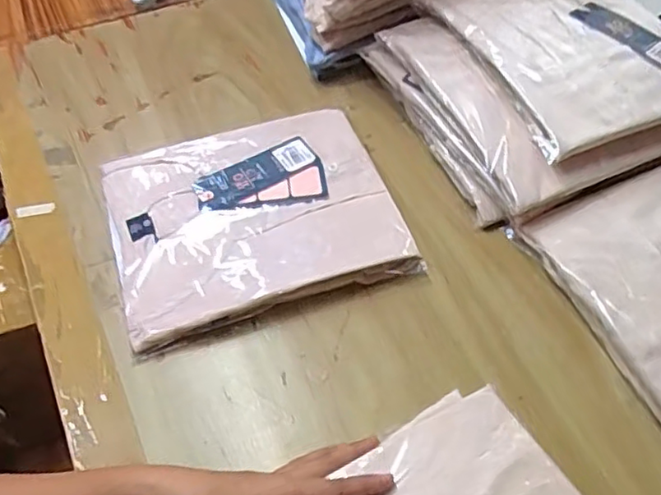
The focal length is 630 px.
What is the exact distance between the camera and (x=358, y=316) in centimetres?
52.6

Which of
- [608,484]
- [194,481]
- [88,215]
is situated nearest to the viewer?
[194,481]

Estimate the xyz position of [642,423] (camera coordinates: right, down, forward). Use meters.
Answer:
(0.238, 0.135, 0.485)

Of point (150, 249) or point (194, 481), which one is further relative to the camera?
point (150, 249)

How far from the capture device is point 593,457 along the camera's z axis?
1.564 feet

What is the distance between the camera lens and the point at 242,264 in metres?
0.533

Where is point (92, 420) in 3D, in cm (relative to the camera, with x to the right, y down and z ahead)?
(-18.4, 13.4, 47.7)

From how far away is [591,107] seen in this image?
1.849 feet

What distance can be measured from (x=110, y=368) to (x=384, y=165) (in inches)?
12.76

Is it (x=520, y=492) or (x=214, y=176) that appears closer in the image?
(x=520, y=492)

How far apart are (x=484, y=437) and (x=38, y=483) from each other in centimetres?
28.9

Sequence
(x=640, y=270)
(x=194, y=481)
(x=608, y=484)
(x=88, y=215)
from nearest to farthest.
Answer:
1. (x=194, y=481)
2. (x=608, y=484)
3. (x=640, y=270)
4. (x=88, y=215)

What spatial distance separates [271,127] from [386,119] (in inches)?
4.87

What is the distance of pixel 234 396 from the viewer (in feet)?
1.614

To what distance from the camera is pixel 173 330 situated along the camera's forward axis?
50.5 centimetres

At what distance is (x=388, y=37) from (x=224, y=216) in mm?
259

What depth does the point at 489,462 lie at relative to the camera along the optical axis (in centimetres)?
41.9

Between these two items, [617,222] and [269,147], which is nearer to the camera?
[617,222]

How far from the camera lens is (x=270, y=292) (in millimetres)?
517

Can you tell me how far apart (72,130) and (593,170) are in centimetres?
51.9

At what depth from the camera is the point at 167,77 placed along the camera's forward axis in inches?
27.80

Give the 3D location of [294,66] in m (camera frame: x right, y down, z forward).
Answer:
(-0.043, -0.209, 0.724)

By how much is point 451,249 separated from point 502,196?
0.066 m
